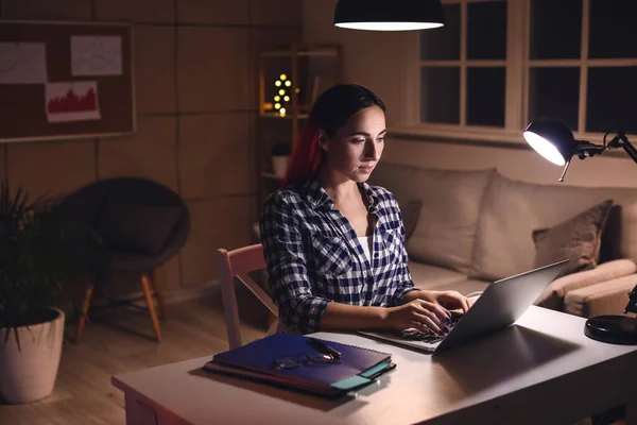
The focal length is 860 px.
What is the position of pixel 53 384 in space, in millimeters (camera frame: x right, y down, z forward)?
(-1265, 819, 4113)

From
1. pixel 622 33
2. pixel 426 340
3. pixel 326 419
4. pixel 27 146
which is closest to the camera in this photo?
pixel 326 419

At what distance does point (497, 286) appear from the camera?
183cm

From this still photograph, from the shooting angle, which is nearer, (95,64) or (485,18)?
(95,64)

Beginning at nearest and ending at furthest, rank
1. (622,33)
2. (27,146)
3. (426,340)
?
(426,340), (27,146), (622,33)

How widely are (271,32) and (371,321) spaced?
168 inches

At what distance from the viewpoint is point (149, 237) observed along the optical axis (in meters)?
5.05

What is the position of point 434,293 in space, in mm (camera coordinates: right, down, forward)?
(311, 218, 2307)

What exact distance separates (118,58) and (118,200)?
885 mm

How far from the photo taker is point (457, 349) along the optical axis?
1.99m

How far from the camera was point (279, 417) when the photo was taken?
5.18 feet

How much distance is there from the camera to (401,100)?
5.50 m

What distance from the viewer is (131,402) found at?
5.82 feet

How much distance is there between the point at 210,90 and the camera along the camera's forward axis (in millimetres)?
5812

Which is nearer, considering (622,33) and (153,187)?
(153,187)

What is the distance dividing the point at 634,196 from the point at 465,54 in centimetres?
153

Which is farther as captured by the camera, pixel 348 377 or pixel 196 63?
pixel 196 63

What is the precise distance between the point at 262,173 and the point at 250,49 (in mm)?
868

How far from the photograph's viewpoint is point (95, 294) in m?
5.41

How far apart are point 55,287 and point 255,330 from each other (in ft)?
4.23

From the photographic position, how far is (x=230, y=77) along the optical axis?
5.89 meters

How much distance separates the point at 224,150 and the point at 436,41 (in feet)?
5.29

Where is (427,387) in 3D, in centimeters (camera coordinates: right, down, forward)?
(22, 35, 173)
